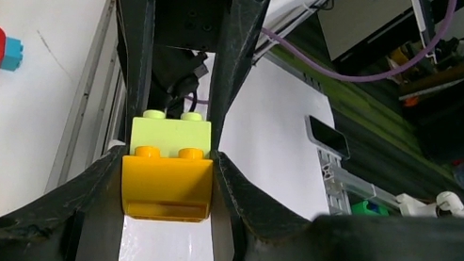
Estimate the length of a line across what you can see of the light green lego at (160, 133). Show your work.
True size ≈ 3.1 cm
Opposite edges: (132, 132), (210, 136)
Apparent size = sqrt((210 - 132)^2 + (136 - 132)^2) = 78 px
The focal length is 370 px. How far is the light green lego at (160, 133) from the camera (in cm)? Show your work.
Distance = focal length * true size / apparent size = 370 * 3.1 / 78 = 14.7 cm
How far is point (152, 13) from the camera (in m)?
0.178
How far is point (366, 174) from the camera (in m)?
2.733
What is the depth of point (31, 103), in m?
0.500
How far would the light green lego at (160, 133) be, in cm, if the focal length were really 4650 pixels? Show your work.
Distance = focal length * true size / apparent size = 4650 * 3.1 / 78 = 184.8 cm
